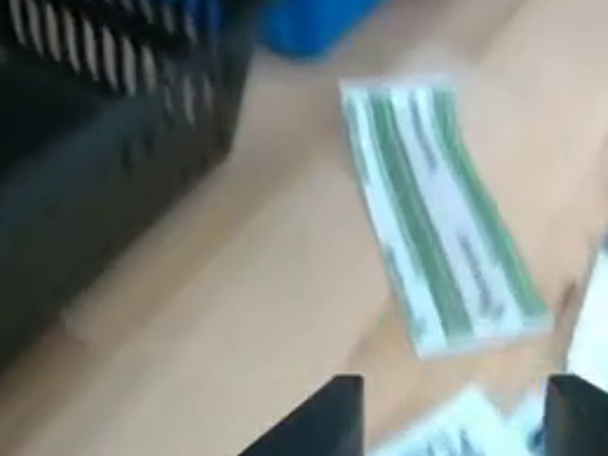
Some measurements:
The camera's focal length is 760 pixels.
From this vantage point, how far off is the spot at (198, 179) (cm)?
20.0 cm, roughly.

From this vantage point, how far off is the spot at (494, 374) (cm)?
Its depth is about 16.9 cm.

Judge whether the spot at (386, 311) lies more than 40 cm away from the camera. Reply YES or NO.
NO.

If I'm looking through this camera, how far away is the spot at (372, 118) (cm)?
22.2 cm from the camera.

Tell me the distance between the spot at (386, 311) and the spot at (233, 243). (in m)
They're about 0.043 m apart.

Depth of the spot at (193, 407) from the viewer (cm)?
It's roughly 16.5 cm from the lens.

